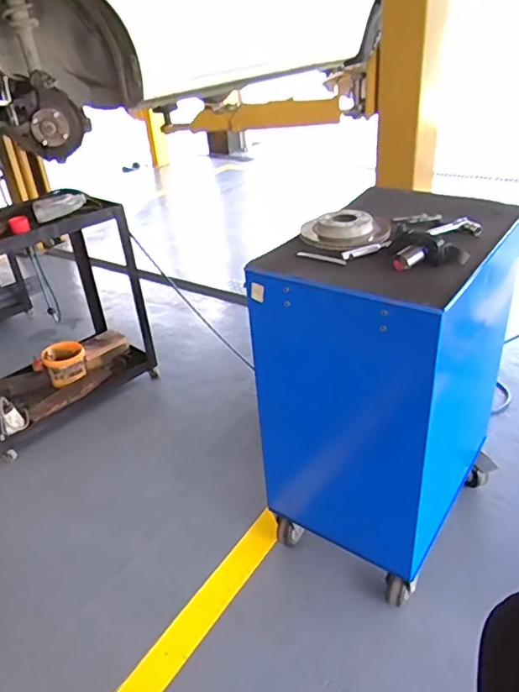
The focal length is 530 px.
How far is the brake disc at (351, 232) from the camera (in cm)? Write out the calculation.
Edges: (304, 242), (390, 222)
True span: about 21.9 cm
Span in the image = sqrt((390 - 304)^2 + (242 - 222)^2) = 88 px
Depth = focal length * true span / span in the image = 530 * 21.9 / 88 = 131.9 cm
